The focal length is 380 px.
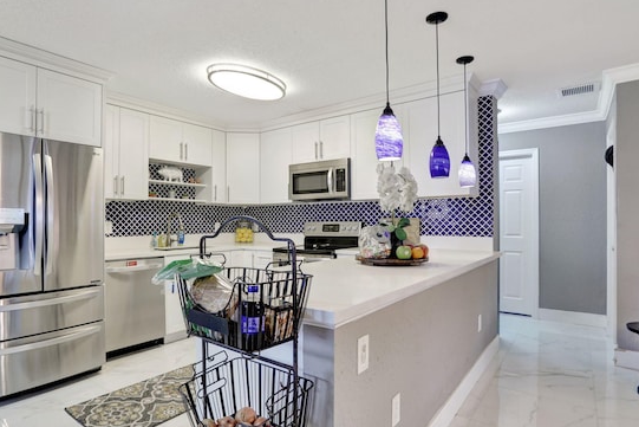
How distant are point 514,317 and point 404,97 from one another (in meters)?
3.04

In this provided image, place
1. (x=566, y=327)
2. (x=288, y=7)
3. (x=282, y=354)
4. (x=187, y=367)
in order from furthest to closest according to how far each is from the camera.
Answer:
(x=566, y=327)
(x=187, y=367)
(x=288, y=7)
(x=282, y=354)

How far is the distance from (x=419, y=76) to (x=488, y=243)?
1.56 metres

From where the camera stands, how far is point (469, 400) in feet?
8.15

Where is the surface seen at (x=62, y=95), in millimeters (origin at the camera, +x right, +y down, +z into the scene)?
(-1893, -868, 2673)

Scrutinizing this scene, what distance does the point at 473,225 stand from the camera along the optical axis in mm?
3520

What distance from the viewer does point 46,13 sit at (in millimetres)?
2070

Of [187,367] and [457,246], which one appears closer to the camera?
[187,367]

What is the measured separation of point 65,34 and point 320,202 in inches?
110

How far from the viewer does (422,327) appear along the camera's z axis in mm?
1777

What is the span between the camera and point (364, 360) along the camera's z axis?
1302 mm

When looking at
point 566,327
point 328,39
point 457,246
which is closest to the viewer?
point 328,39

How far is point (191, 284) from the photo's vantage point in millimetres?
1020

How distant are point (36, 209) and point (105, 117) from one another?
104 cm

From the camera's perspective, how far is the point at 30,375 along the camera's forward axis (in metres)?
2.46

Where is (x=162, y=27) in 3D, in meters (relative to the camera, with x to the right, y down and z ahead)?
(-0.97, -1.14, 2.26)

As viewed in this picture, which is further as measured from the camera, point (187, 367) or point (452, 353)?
point (187, 367)

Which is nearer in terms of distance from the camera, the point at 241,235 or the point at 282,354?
the point at 282,354

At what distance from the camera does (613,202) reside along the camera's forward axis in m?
3.46

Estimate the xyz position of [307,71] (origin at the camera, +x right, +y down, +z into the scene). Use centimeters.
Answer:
(-10, -113, 301)

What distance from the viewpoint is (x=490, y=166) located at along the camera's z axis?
3.46m

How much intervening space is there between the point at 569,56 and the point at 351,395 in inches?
115

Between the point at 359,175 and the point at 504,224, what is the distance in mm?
2255
